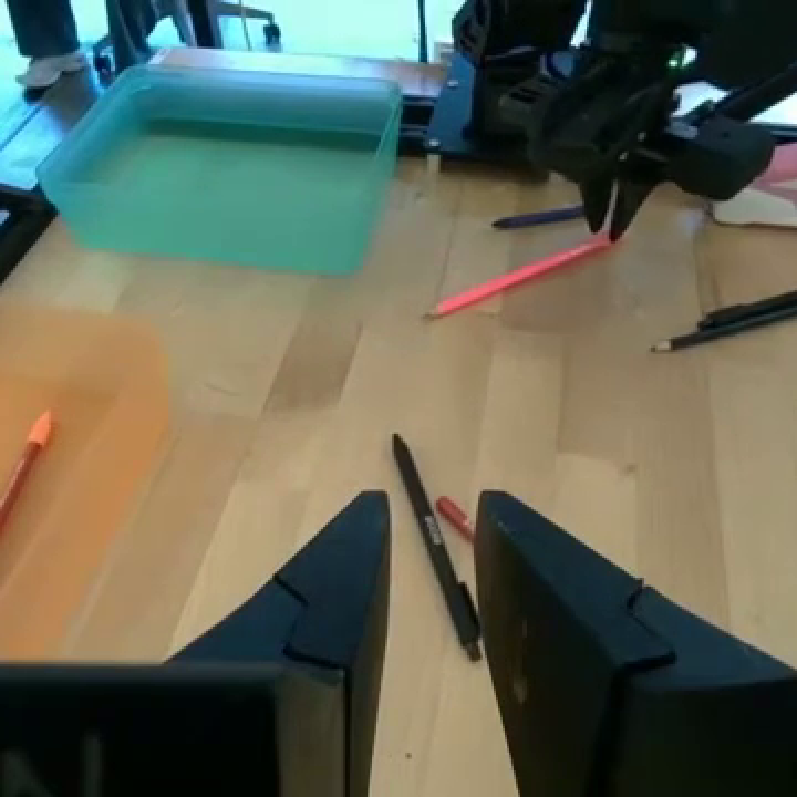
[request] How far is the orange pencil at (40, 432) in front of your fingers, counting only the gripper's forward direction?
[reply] Around 324 mm forward.
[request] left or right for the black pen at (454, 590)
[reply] Confirmed: right.
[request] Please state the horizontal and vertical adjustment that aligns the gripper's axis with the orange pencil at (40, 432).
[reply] The gripper should go 220 mm to the left and 116 mm down.
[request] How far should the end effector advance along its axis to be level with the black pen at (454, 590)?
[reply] Around 227 mm to go.
